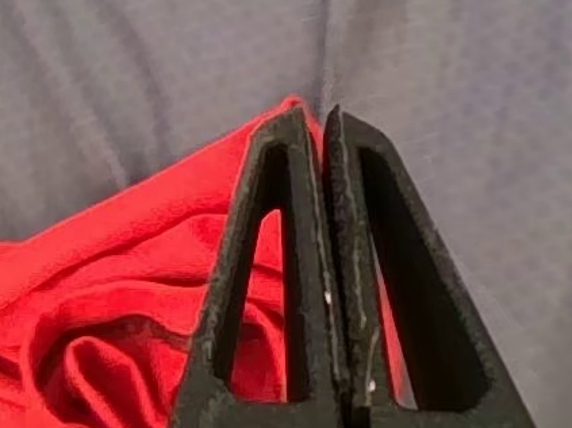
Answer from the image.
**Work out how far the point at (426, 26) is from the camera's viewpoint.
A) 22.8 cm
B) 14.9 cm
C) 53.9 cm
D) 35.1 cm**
D

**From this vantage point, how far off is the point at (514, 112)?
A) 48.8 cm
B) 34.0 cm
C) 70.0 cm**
B

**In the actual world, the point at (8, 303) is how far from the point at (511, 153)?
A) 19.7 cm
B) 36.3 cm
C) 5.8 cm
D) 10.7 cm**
A

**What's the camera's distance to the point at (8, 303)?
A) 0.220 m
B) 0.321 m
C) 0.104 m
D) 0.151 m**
B

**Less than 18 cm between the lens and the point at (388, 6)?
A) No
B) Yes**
A

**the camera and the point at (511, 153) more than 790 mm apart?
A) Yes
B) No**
B

